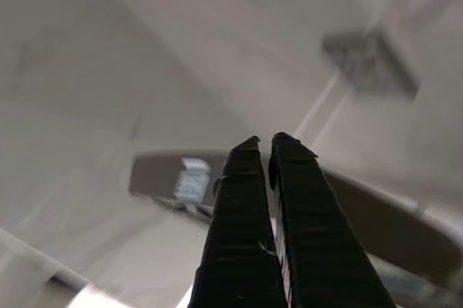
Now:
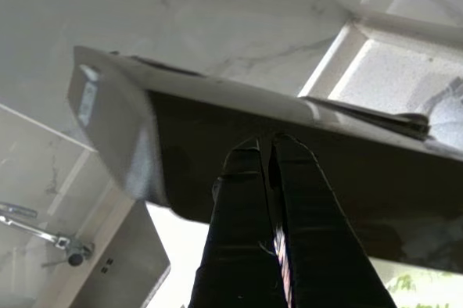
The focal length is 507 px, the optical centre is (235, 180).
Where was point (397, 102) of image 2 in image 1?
hidden
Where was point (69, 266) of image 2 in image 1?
out of view
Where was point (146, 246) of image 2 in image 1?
out of view
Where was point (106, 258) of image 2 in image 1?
out of view
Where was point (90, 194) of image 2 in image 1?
out of view
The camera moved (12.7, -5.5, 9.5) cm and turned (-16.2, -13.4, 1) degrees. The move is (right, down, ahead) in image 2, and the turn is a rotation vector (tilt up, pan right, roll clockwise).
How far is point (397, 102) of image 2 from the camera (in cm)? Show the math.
Same point in image 1: hidden, so can't triangulate
Depth by eye ≈ 72.6 cm
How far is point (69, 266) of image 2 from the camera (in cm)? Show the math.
Same point in image 1: out of view, so can't triangulate
Depth by eye ≈ 158.8 cm
